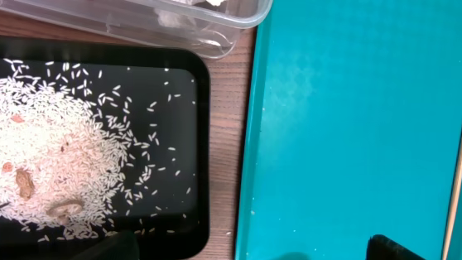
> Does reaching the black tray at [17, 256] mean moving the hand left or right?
left
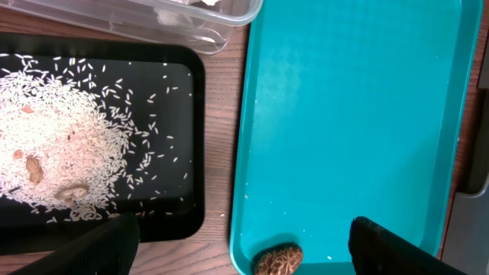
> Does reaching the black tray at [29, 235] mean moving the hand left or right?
left
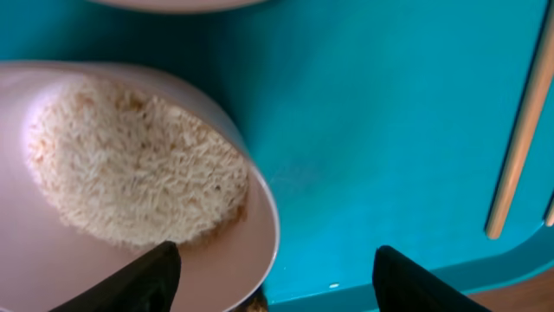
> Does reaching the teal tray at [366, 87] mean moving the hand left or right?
right
